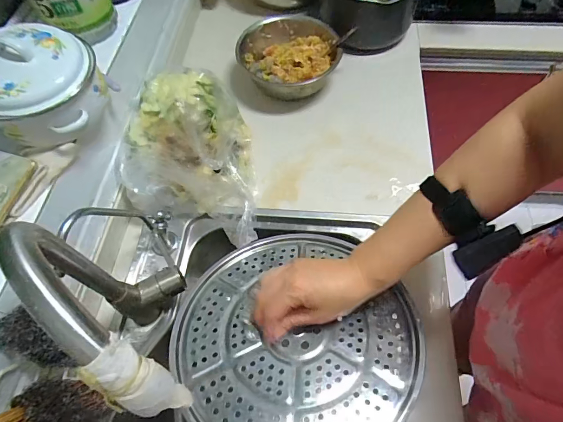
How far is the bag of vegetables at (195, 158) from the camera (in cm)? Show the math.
Endpoints: (154, 76), (249, 242)
Real span: about 34.8 cm
Span in the image = sqrt((249 - 154)^2 + (242 - 76)^2) = 191 px
Focal length: about 360 px
Depth = focal length * real span / span in the image = 360 * 34.8 / 191 = 65.6 cm
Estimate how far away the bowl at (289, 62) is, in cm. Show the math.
Endpoints: (235, 55), (342, 55)
Real span: about 23.2 cm
Span in the image = 342 - 235 = 107 px
Depth = focal length * real span / span in the image = 360 * 23.2 / 107 = 78.1 cm
